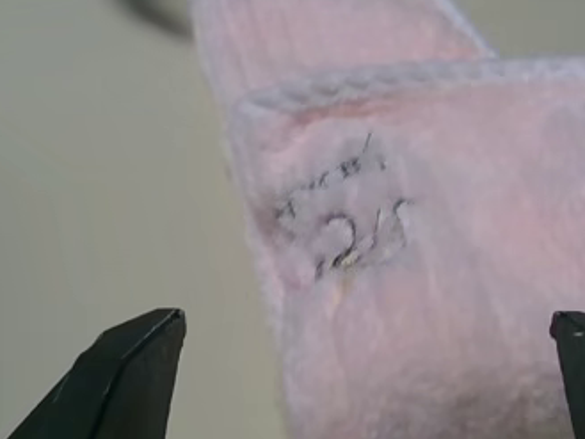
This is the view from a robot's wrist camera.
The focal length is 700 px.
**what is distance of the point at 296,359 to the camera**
4.6 in

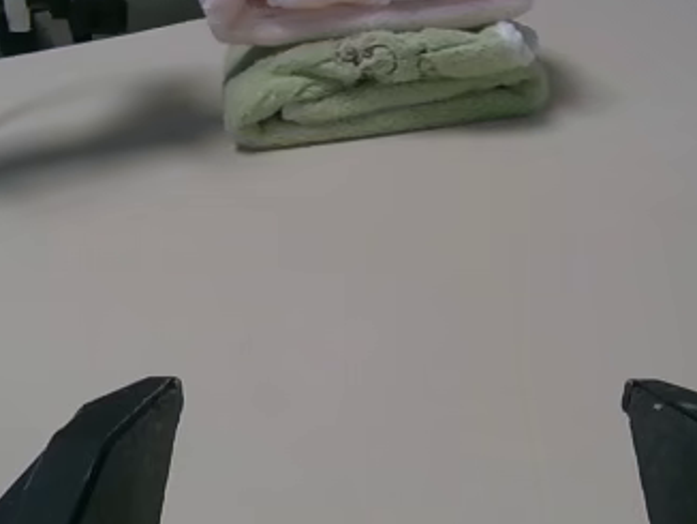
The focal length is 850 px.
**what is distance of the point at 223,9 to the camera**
17.2 in

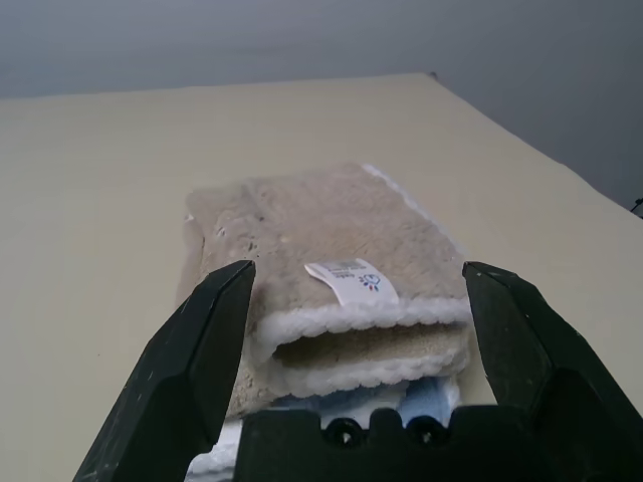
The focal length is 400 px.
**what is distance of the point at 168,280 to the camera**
11.2 in

